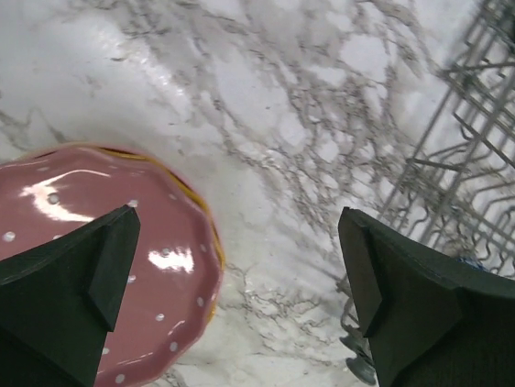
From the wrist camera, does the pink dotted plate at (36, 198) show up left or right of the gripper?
Left
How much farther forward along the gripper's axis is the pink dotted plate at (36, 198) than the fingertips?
Approximately 62 millimeters
